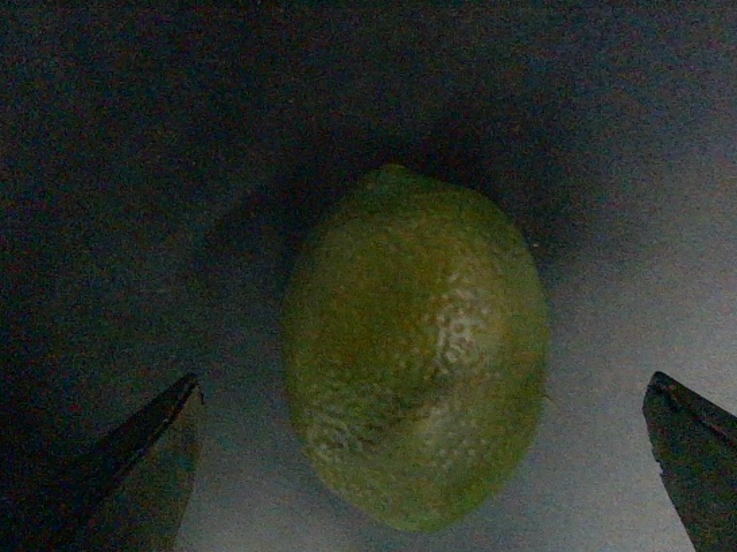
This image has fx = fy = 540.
the spot at <341, 72> distance to camera ... 139 mm
the spot at <97, 360> distance from lens ... 182 mm
viewer distance to the spot at <449, 466> ... 103 mm
the spot at <658, 84> depth from viewpoint ... 121 mm
camera depth of the spot at <359, 414> ... 103 mm
